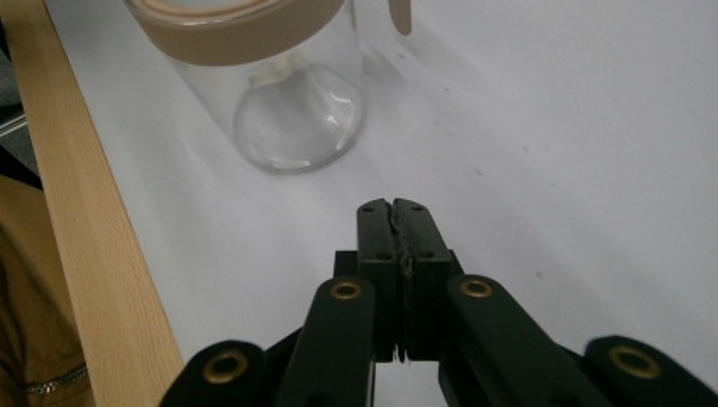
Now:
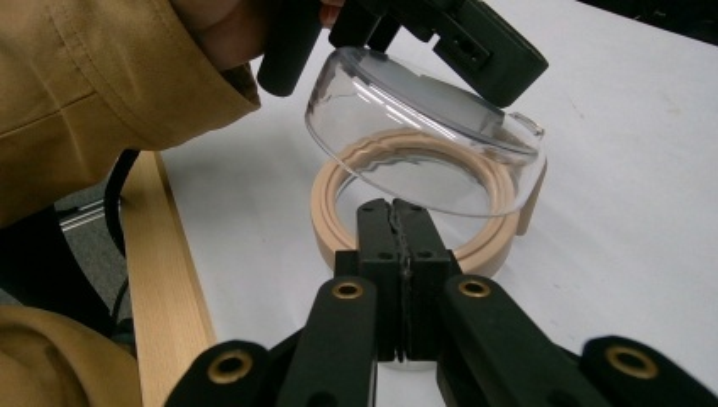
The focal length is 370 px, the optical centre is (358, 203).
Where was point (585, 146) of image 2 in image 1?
out of view
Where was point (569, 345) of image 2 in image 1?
[449, 142]
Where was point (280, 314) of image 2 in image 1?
[172, 137]
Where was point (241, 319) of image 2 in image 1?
[134, 145]
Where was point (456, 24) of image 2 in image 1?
moved
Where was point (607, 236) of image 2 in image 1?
[510, 40]
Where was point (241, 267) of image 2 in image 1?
[133, 98]
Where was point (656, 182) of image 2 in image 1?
out of view
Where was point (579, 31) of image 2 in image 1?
out of view
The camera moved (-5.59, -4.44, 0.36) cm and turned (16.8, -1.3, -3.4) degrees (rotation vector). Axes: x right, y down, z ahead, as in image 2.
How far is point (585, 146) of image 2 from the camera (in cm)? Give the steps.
Same point in image 1: out of view, so can't triangulate
Estimated depth ≈ 27.8 cm
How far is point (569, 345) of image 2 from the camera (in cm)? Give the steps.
Same point in image 1: (449, 142)
Lens distortion: small
Corrected for the turn = (449, 142) rotated by (-16.8, 1.3, 3.4) degrees = (458, 257)
Parallax in x = 458 - 569 = -111 px
Pixels from centre = 458 - 358 = 100 px
Depth = (focal length · move right - pixels from centre · move ahead) / parallax = (370 · (-5.59) - 100 · 0.36) / (-111) = (-2068.3 - 36) / (-111) = -2104.3 / (-111) = 19.0 cm
